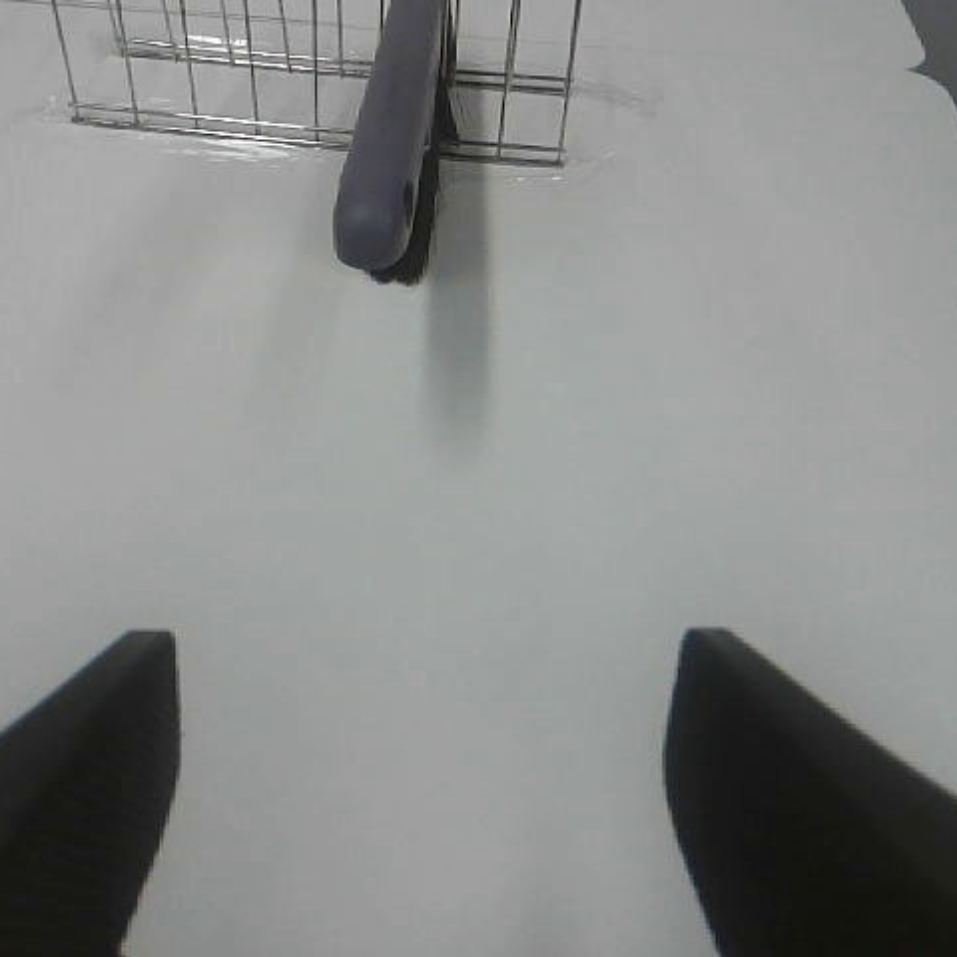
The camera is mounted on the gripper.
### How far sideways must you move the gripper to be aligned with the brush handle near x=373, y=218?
0.013 metres to the left

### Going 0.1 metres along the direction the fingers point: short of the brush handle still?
yes

